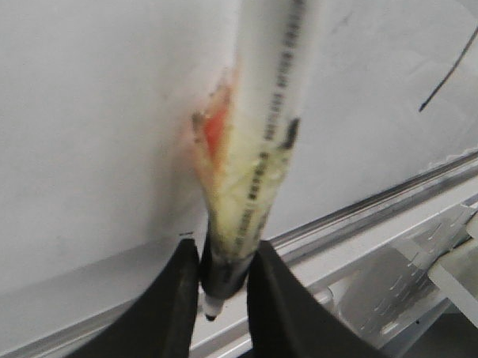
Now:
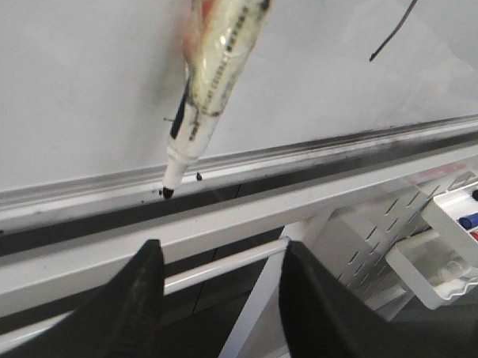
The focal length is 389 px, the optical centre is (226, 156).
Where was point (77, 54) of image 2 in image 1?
[55, 217]
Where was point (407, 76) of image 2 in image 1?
[460, 115]
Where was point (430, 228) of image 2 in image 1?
[472, 238]
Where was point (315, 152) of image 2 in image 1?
[357, 214]
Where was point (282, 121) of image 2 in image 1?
[319, 198]
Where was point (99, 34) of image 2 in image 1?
[82, 189]
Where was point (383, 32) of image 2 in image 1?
[435, 82]
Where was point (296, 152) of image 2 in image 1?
[337, 220]
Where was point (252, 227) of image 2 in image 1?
hidden
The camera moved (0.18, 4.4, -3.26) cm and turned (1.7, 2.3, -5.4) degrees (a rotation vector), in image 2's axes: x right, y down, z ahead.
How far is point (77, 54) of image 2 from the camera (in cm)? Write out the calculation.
Match in image 1: (55, 217)
Lens distortion: small
With the camera's turn undone = (55, 217) rotated by (-1.7, -2.3, 5.4) degrees = (30, 213)
Parallax in y = 213 - 54 = 159 px
Pixels from centre = 213 - 156 = 57 px
Depth = (focal length · move down - pixels from centre · move ahead) / parallax = (389 · 4.4 - 57 · (-3.26)) / 159 = (1711.6 - (-185.82)) / 159 = 1897.42 / 159 = 11.9 cm
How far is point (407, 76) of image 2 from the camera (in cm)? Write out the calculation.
Match in image 1: (460, 115)
Lens distortion: small
With the camera's turn undone = (460, 115) rotated by (-1.7, -2.3, 5.4) degrees = (441, 148)
Parallax in y = 148 - 76 = 72 px
Pixels from centre = 148 - 156 = -8 px
Depth = (focal length · move down - pixels from centre · move ahead) / parallax = (389 · 4.4 - (-8) · (-3.26)) / 72 = (1711.6 - 26.08) / 72 = 1685.52 / 72 = 23.4 cm
